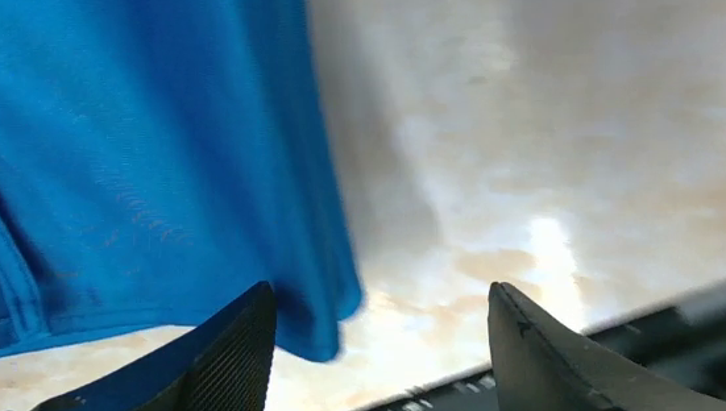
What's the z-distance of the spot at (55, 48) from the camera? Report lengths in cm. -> 13.3 centimetres
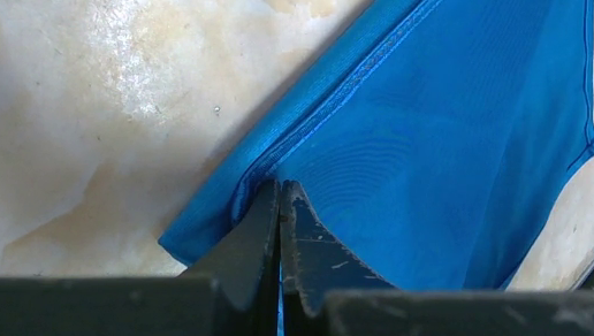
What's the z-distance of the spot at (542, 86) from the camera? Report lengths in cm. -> 26.4 centimetres
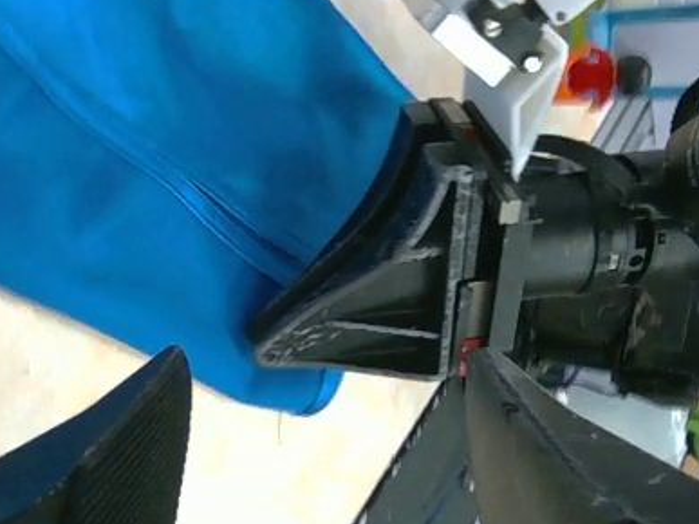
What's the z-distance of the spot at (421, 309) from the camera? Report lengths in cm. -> 31.2 centimetres
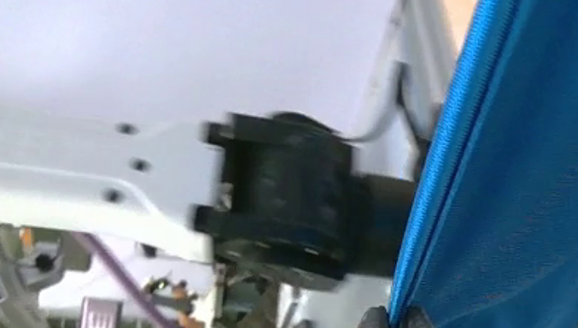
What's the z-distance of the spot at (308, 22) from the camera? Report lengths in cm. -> 65.2 centimetres
